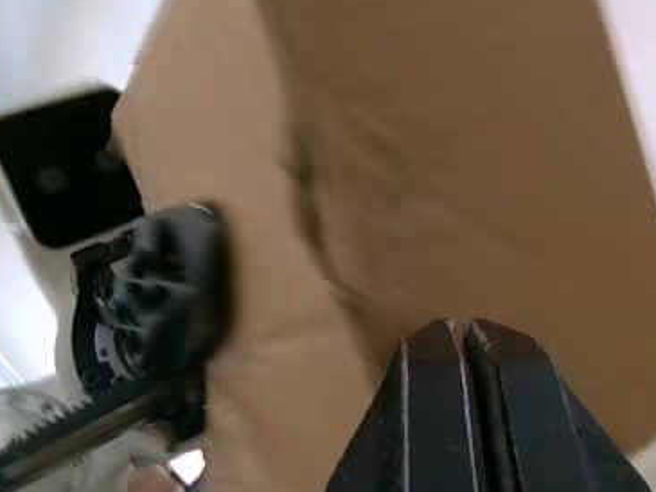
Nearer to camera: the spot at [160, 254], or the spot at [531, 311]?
The spot at [531, 311].
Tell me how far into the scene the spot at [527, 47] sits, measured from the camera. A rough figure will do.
Approx. 113 mm.
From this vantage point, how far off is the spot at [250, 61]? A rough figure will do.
Approx. 103 mm.
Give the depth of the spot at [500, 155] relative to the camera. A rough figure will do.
Approx. 111 mm.
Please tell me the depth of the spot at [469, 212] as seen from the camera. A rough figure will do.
Approx. 108 mm.
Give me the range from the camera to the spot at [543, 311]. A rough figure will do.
Approx. 113 mm.
